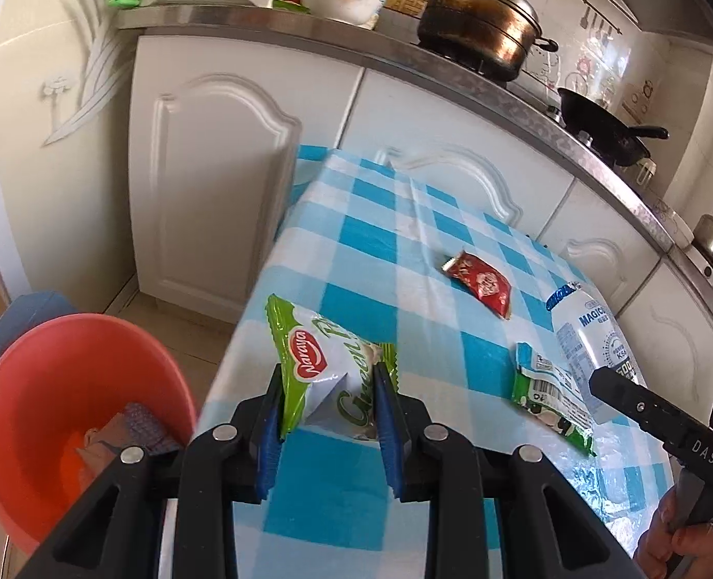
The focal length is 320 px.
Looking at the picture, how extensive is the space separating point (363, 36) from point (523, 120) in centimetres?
26.3

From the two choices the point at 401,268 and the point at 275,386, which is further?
the point at 401,268

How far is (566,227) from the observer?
52.0 cm

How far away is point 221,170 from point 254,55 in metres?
0.21

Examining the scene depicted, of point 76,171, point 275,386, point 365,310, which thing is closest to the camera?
point 275,386

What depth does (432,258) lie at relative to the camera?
0.31 metres

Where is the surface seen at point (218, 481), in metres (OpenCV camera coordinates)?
(-0.030, 0.044, 0.057)

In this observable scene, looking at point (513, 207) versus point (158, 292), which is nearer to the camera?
point (513, 207)

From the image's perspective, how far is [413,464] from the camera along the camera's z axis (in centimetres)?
7.0

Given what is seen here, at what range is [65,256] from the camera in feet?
1.46

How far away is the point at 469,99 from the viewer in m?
0.39

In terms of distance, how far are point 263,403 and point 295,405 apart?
0.41 inches

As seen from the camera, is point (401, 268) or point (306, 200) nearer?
point (401, 268)

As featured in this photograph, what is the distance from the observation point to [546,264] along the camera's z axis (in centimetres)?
47.3

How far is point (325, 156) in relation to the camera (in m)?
0.44

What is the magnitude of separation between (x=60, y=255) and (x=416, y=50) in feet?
2.42

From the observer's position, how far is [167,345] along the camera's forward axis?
736 millimetres

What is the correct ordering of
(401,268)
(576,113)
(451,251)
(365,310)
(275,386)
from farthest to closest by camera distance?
(576,113), (451,251), (401,268), (365,310), (275,386)

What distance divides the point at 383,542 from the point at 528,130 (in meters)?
0.53

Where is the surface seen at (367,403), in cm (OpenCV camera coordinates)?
(0.4, 4.1, 10.8)

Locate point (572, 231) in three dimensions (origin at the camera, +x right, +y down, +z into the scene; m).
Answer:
(0.437, -0.117, 0.524)

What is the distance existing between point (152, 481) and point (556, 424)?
26.3cm

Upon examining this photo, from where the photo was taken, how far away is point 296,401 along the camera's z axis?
9.4 cm
